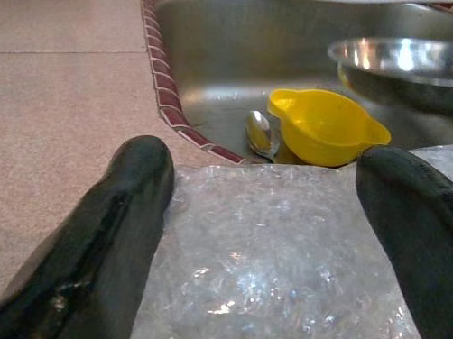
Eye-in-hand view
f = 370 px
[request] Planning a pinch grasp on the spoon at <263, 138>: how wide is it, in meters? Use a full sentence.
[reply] The true width of the spoon at <263, 138> is 0.034 meters.
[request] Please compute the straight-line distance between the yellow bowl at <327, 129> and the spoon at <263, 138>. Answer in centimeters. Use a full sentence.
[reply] The 3D distance between the yellow bowl at <327, 129> and the spoon at <263, 138> comes to 7.2 centimeters.
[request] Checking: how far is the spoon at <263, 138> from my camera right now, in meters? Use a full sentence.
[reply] The spoon at <263, 138> lies at roughly 0.415 meters from the camera.
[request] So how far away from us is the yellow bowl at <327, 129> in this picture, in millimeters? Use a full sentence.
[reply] The range from the camera to the yellow bowl at <327, 129> is 395 millimeters.
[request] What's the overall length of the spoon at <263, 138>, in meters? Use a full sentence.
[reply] The overall length of the spoon at <263, 138> works out to 0.053 meters.
